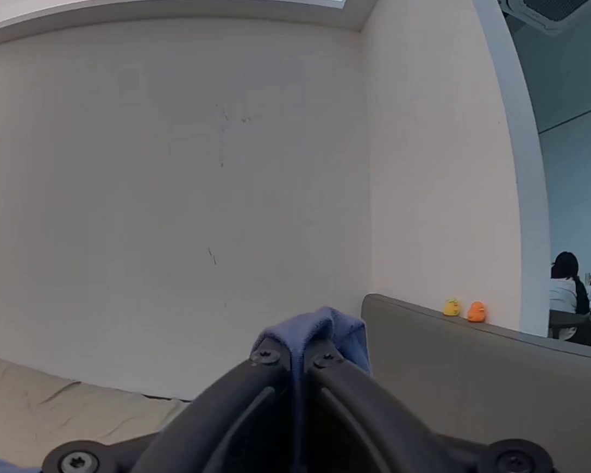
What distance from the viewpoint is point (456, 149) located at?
0.75m

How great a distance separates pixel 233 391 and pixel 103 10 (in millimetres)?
1869

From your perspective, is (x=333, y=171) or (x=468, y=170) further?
(x=333, y=171)

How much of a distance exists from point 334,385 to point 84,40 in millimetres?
1989

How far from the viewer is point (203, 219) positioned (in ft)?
4.12

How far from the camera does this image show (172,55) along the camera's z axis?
4.219ft

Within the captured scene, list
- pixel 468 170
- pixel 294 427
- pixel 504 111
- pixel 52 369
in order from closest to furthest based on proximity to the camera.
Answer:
pixel 294 427 < pixel 504 111 < pixel 468 170 < pixel 52 369

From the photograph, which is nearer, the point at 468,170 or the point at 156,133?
the point at 468,170

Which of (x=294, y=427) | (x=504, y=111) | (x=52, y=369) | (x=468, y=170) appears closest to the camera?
(x=294, y=427)

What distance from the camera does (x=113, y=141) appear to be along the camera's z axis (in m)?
1.22

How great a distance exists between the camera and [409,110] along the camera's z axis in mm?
1003

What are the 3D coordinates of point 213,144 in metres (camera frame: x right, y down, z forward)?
(-0.362, -0.402, 1.283)

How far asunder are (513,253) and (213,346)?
112.1 cm

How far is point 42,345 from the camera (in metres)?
1.09

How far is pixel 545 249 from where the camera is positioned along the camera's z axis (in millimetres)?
525

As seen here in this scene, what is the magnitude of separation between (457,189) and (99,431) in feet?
4.64

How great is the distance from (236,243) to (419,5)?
46.50 inches

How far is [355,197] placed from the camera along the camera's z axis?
4.418 feet

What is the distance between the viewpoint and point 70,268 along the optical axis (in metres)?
1.15

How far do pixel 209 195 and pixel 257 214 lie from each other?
218 mm

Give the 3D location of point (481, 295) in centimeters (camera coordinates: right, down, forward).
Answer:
(43.9, 14.9, 64.5)

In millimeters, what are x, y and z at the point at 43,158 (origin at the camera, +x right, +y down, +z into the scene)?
(-1245, -353, 1156)
